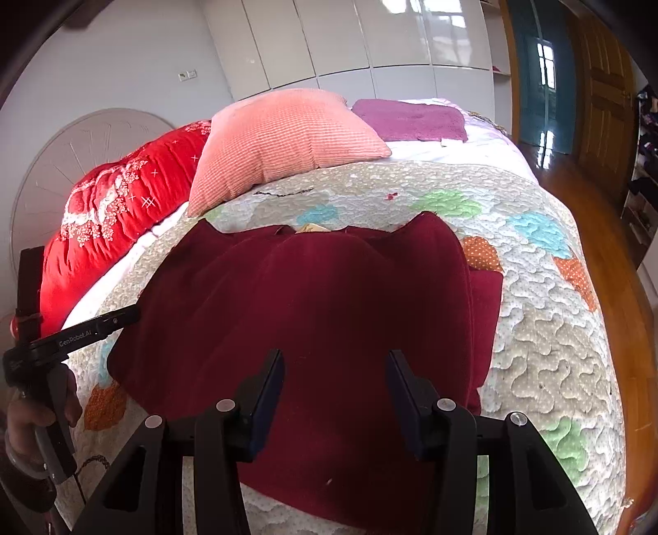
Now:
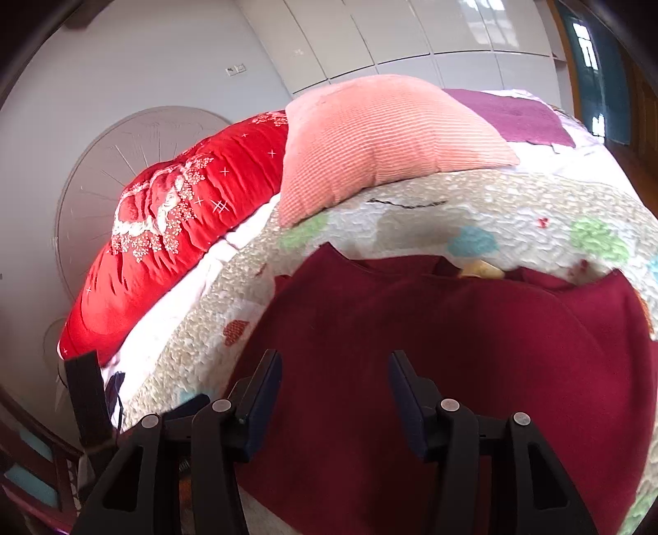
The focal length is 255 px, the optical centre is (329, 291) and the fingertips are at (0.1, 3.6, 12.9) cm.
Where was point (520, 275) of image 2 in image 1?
[344, 231]
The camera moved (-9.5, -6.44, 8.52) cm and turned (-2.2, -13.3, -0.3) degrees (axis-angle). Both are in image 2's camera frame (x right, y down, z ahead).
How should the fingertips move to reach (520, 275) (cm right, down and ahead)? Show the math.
In image 1: (344, 231)
Lens distortion: too large to triangulate
Depth ≈ 19.0 cm
Right of the camera ≈ 17.9 cm
Down from the camera ≈ -1.6 cm
Offset = (right, down, depth) - fingertips = (17.9, -1.6, 19.0) - (0.1, 3.6, 12.9) = (17.8, -5.2, 6.1) cm
Between the fingers? no
